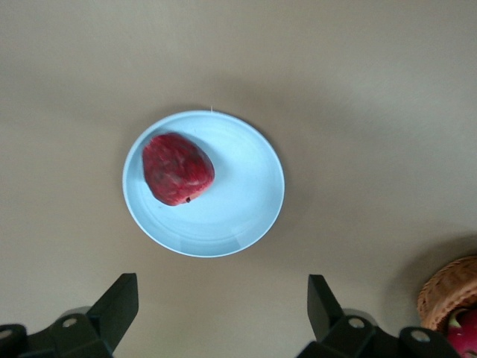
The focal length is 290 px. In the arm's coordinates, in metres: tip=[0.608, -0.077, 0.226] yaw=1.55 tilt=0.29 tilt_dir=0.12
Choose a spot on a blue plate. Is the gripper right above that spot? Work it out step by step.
Blue plate: at (229, 218)
Going straight down, the gripper lands at: (224, 167)
Offset right in the picture ≈ 0.004 m
Offset up in the picture ≈ -0.074 m
Picture right, in the arm's axes = (cos(yaw), sin(yaw)) = (cos(1.55), sin(1.55)) = (0.021, 1.000)
Picture up, in the arm's axes = (-sin(yaw), cos(yaw)) = (-1.000, 0.021)
Move = offset right × picture right + offset up × picture up = 0.004 × (0.021, 1.000) + (-0.074) × (-1.000, 0.021) = (0.074, 0.002) m
Goal = tip + move = (0.608, -0.077) + (0.074, 0.002) = (0.682, -0.075) m
Distance to move = √(0.074² + 0.002²) = 0.074 m
Lined up (within 0.02 m)? 0.074 ≥ 0.02, so no
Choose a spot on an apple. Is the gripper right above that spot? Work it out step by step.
Apple: at (179, 171)
Going straight down, the gripper lands at: (224, 167)
Offset right in the picture ≈ -0.045 m
Offset up in the picture ≈ 0.019 m
Picture right, in the arm's axes = (cos(yaw), sin(yaw)) = (cos(1.55), sin(1.55)) = (0.021, 1.000)
Picture up, in the arm's axes = (-sin(yaw), cos(yaw)) = (-1.000, 0.021)
Move = offset right × picture right + offset up × picture up = -0.045 × (0.021, 1.000) + 0.019 × (-1.000, 0.021) = (-0.020, -0.045) m
Goal = tip + move = (0.608, -0.077) + (-0.020, -0.045) = (0.588, -0.122) m
Distance to move = √((-0.020)² + (-0.045)²) = 0.049 m
Lined up (within 0.02 m)? 0.049 ≥ 0.02, so no
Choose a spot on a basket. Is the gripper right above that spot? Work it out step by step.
Basket: at (451, 290)
Going straight down, the gripper lands at: (224, 167)
Offset right in the picture ≈ 0.317 m
Offset up in the picture ≈ -0.180 m
Picture right, in the arm's axes = (cos(yaw), sin(yaw)) = (cos(1.55), sin(1.55)) = (0.021, 1.000)
Picture up, in the arm's axes = (-sin(yaw), cos(yaw)) = (-1.000, 0.021)
Move = offset right × picture right + offset up × picture up = 0.317 × (0.021, 1.000) + (-0.180) × (-1.000, 0.021) = (0.187, 0.313) m
Goal = tip + move = (0.608, -0.077) + (0.187, 0.313) = (0.795, 0.236) m
Distance to move = √(0.187² + 0.313²) = 0.365 m
Lined up (within 0.02 m)? 0.365 ≥ 0.02, so no
